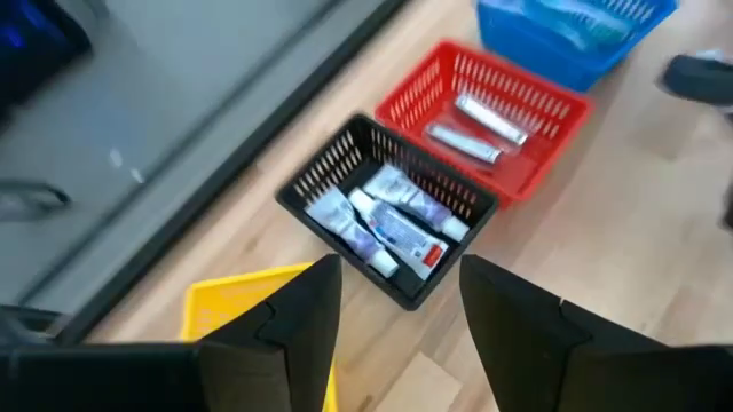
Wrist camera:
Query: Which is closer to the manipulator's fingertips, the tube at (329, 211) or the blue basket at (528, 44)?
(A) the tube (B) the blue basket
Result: (A)
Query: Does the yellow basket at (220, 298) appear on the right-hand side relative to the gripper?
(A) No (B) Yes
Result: (A)
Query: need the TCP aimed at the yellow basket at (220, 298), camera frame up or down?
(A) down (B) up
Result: (A)
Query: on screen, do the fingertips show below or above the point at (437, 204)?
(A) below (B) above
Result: (A)
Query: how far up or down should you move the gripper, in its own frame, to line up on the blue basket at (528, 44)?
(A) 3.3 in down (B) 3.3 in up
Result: (B)
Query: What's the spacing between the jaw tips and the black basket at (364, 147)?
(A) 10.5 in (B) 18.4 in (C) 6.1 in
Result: (A)
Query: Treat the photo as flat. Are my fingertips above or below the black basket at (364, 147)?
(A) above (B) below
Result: (B)
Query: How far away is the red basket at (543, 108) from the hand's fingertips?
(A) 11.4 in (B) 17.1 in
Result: (A)
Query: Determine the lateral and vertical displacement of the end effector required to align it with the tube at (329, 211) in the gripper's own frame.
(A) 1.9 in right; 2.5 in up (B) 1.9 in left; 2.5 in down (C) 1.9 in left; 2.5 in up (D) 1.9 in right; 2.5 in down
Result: (B)
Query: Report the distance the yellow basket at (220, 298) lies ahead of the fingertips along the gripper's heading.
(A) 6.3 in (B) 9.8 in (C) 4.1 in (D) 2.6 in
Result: (A)
